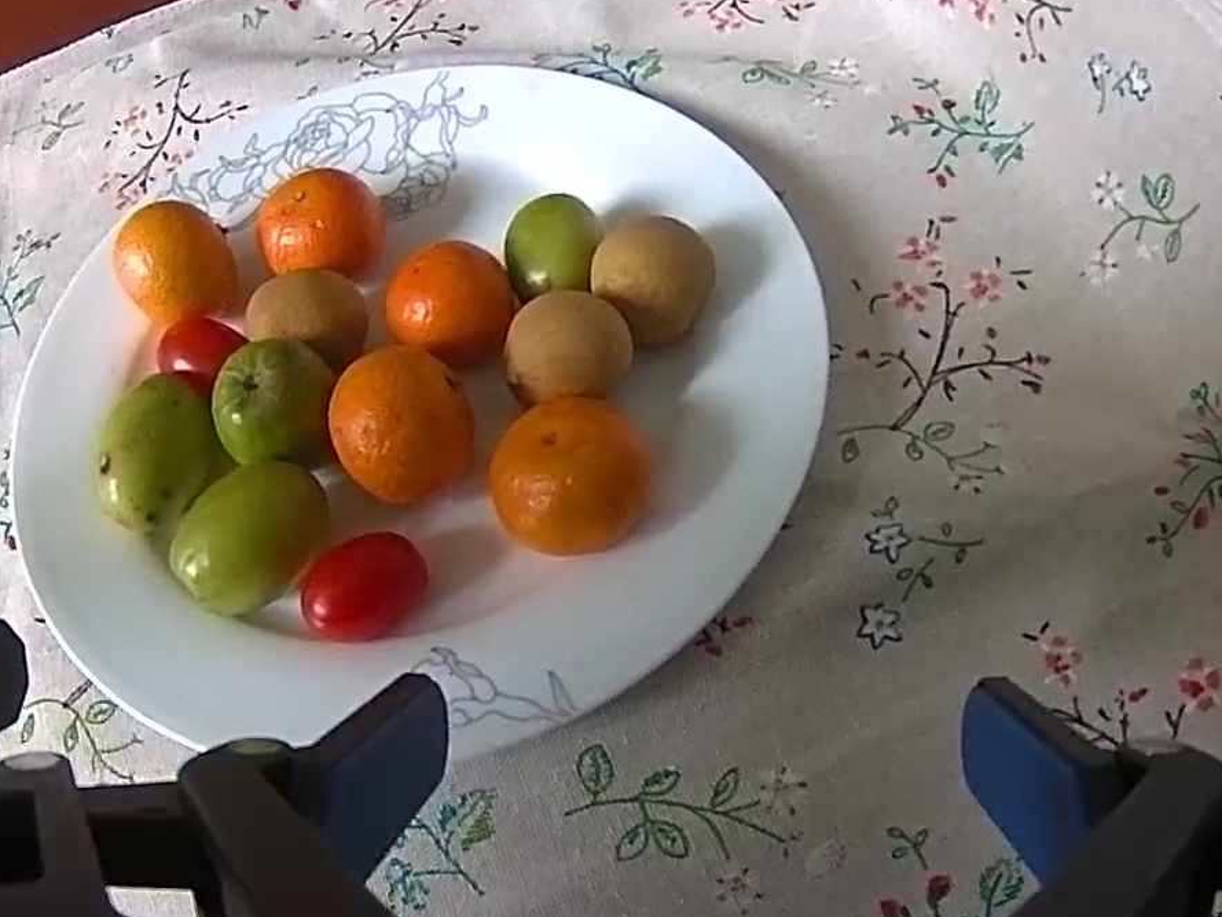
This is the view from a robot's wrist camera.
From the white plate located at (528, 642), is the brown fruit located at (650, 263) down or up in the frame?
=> Up
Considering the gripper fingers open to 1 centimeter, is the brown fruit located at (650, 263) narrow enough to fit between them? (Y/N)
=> N
